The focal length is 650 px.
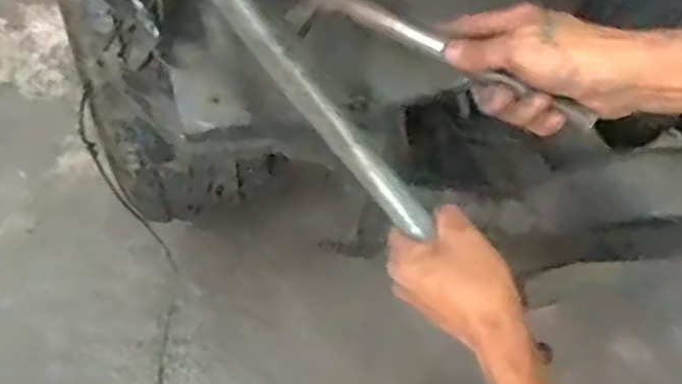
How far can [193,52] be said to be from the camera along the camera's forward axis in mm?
589

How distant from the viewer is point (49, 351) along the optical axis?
1237 mm

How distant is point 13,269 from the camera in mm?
1292

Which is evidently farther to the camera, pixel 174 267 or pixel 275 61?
pixel 174 267

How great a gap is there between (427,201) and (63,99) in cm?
109.8

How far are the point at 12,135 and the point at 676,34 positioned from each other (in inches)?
52.93

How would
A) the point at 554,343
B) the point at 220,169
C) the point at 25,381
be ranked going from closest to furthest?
the point at 220,169 → the point at 25,381 → the point at 554,343

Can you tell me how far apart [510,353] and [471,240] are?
3.42 inches

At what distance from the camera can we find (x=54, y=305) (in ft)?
4.141

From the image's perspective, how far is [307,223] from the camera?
4.264ft

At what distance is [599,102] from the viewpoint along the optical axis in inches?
17.76

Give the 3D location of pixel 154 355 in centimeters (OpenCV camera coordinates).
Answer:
(-36.2, 31.8, 124.7)

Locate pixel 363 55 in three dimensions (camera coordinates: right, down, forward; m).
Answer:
(0.020, -0.130, 0.625)

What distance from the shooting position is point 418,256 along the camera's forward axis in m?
0.500

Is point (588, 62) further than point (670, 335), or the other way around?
point (670, 335)

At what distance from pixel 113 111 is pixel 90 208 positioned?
2.142 feet

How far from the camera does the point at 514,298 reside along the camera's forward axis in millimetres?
468

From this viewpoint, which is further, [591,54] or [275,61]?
[275,61]

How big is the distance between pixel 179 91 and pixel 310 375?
81.4 cm

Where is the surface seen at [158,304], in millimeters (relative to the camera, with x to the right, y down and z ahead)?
(-362, 223, 1275)

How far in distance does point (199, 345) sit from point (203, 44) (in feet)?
2.684

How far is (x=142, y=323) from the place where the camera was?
1.260 metres

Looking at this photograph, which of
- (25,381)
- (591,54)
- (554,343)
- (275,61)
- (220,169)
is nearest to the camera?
(591,54)
